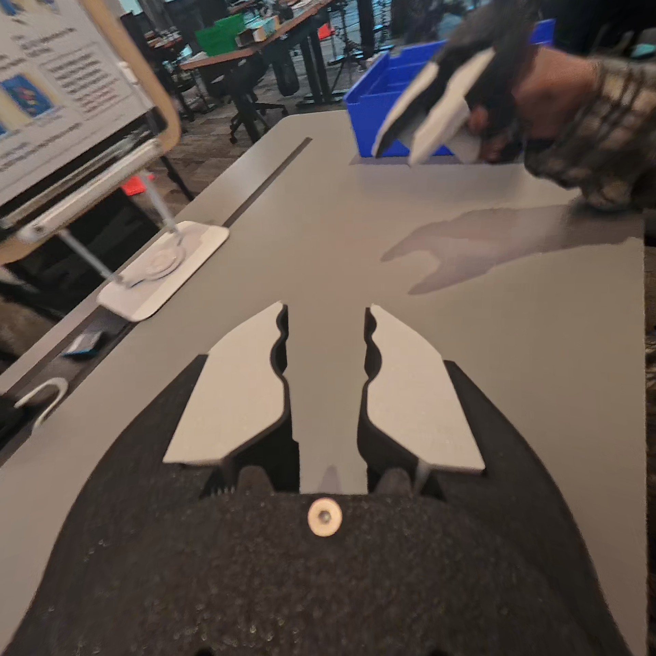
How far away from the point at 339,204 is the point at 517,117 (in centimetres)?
27.2

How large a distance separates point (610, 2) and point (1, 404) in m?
2.693

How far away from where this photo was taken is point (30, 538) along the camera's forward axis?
0.278m

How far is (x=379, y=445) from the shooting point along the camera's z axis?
70 millimetres

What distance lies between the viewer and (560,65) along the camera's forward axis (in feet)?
0.740

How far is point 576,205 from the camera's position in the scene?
0.345m

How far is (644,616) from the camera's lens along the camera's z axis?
16.0cm

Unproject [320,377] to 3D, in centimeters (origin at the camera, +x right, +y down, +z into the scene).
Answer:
(-0.8, 5.3, 29.9)

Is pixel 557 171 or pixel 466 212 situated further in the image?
pixel 466 212

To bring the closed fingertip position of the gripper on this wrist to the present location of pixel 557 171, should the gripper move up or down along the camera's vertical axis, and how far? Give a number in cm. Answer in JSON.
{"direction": "up", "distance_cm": 15.0}

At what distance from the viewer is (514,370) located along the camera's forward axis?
0.833 ft

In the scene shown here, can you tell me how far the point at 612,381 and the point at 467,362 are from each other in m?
0.109

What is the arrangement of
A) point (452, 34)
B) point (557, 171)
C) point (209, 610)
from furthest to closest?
point (557, 171), point (452, 34), point (209, 610)

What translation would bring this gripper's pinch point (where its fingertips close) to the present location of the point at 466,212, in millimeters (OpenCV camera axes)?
(196, -154, 245)

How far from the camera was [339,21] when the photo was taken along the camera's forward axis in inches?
151.32

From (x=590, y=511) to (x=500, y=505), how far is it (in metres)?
0.219

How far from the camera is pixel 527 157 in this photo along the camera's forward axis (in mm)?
289

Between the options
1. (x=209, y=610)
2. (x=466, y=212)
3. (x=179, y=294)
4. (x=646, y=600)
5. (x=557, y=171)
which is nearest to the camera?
(x=209, y=610)

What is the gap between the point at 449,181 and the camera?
0.435 meters

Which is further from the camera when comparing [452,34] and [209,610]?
[452,34]

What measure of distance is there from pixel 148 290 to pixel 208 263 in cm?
10.9

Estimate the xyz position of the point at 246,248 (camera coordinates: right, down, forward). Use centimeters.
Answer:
(-14.0, -13.7, 47.1)

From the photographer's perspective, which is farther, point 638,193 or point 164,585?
point 638,193

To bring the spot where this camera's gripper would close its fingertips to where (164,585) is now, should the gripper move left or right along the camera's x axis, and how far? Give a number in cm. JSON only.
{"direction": "left", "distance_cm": 2.4}

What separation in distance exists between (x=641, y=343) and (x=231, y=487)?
1.136 ft

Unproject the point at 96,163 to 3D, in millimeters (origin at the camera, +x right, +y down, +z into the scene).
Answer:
(-299, -212, 354)

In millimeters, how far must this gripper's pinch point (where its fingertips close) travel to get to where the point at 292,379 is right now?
181
